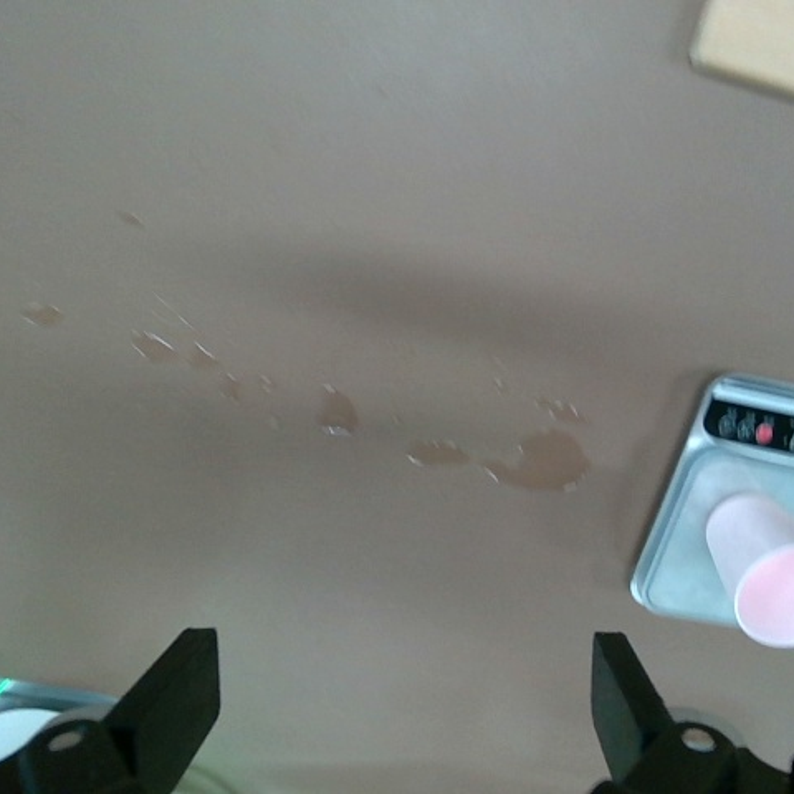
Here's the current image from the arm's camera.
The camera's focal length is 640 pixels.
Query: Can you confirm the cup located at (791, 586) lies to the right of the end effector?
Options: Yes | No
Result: Yes
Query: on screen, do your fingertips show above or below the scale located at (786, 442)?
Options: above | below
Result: below
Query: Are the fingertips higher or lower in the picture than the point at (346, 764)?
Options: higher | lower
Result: higher
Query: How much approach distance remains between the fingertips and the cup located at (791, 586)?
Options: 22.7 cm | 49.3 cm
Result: 22.7 cm
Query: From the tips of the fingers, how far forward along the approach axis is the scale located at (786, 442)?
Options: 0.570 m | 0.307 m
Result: 0.307 m
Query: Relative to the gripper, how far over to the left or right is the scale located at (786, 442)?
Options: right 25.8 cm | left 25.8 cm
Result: right 25.8 cm
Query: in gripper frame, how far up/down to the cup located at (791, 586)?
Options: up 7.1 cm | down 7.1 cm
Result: down 7.1 cm
